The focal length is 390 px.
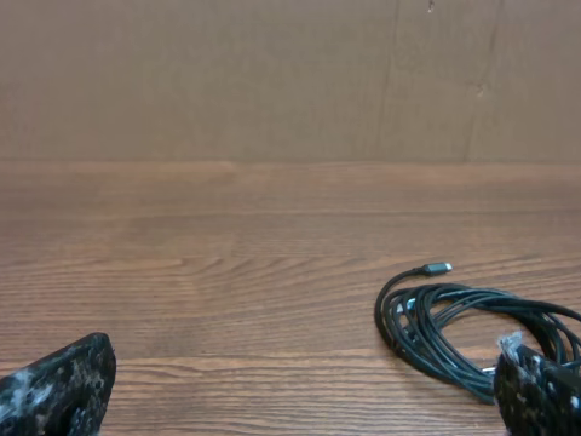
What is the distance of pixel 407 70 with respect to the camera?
1.826ft

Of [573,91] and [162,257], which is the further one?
[573,91]

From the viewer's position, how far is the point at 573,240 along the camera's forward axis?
42.8 cm

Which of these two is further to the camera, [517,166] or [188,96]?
[517,166]

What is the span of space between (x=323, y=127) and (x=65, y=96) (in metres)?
0.369

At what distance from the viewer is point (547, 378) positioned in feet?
0.241

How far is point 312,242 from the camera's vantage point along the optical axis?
424 mm

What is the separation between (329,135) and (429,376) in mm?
405

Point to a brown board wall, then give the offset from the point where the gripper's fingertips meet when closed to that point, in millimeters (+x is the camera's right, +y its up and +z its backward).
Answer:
(286, 73), offset (-9, 238, -460)

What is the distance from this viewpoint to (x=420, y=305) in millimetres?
323

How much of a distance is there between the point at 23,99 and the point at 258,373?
532 mm

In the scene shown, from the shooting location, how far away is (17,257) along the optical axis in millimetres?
402

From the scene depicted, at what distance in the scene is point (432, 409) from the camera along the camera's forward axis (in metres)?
0.256

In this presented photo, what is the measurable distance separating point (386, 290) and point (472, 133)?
379 millimetres

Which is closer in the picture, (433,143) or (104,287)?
(104,287)

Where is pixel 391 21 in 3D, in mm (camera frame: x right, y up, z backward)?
(137, 266, -524)

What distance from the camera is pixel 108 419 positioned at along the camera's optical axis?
0.253 m

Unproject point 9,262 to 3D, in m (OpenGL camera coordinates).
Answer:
(-0.274, -0.043, -0.394)

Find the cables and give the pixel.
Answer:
(478, 333)
